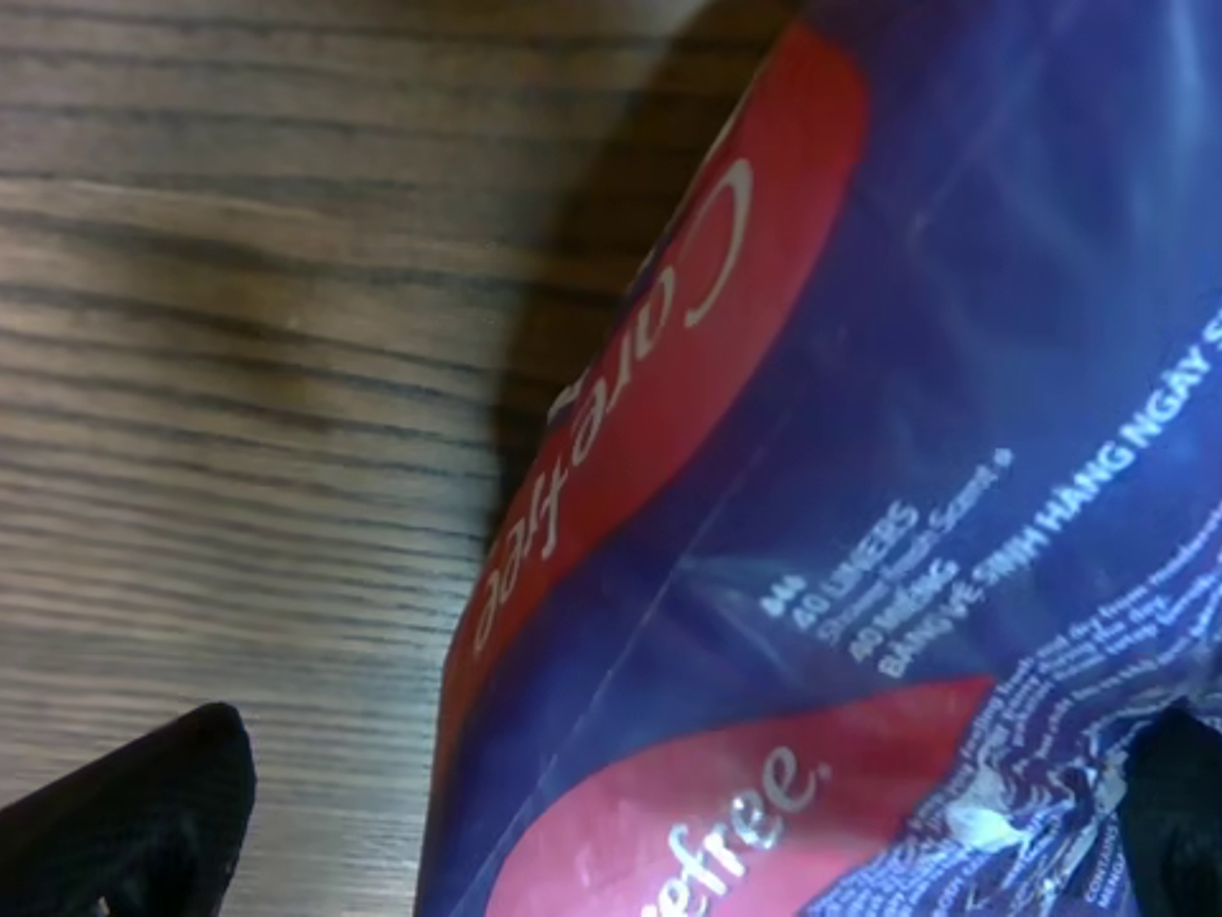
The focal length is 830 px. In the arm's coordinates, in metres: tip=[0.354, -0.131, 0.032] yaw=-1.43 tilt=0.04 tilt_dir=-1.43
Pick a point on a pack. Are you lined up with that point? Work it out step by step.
Pack: pixel (1001, 510)
Spot straight below the gripper: (661, 753)
Offset right in the picture ≈ 0.024 m
Offset up in the picture ≈ 0.043 m
Picture right, in the arm's axes = (cos(yaw), sin(yaw)) = (cos(-1.43), sin(-1.43)) = (0.140, -0.990)
Picture up, in the arm's axes = (-sin(yaw), cos(yaw)) = (0.990, 0.140)
Move = offset right × picture right + offset up × picture up = 0.024 × (0.140, -0.990) + 0.043 × (0.990, 0.140) = (0.046, -0.018) m
Goal = tip + move = (0.354, -0.131) + (0.046, -0.018) = (0.400, -0.149) m
Distance to move = √(0.046² + (-0.018)²) = 0.049 m
Lined up (within 0.02 m)? 0.049 ≥ 0.02, so no
